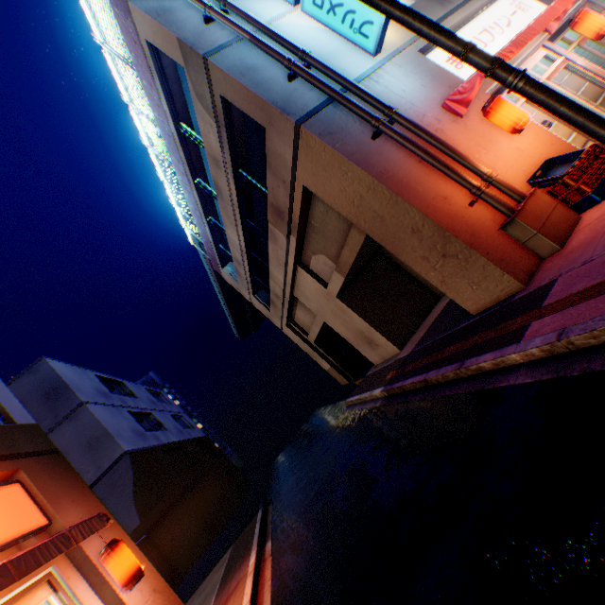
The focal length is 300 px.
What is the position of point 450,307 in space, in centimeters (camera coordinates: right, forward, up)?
(479, 980, -17)

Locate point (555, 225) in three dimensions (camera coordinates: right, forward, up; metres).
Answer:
(4.79, 5.73, 1.46)

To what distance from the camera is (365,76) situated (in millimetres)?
7539

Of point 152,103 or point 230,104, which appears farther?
point 152,103

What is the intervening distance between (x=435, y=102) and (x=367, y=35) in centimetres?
242

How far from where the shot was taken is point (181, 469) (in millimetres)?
17125

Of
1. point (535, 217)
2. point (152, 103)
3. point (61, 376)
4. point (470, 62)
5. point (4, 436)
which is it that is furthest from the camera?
point (61, 376)

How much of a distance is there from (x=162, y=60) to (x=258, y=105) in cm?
457

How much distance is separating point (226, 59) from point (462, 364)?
341 inches

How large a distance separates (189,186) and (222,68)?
25.7ft

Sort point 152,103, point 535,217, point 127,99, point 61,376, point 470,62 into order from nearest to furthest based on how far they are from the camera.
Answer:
point 470,62
point 535,217
point 152,103
point 127,99
point 61,376

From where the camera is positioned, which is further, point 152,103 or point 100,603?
point 152,103

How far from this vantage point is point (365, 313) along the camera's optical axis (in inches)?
479

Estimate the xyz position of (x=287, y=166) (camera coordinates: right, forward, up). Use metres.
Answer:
(-0.39, 8.02, 3.60)

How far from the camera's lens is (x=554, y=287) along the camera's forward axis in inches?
182

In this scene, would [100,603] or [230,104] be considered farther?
[230,104]

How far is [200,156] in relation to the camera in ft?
41.5

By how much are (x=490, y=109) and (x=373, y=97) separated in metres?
2.50

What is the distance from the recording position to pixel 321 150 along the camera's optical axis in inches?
267

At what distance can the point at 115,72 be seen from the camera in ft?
37.7

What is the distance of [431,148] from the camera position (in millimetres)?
6801

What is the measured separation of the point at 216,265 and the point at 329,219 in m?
13.9

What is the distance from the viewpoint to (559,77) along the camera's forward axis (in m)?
11.5
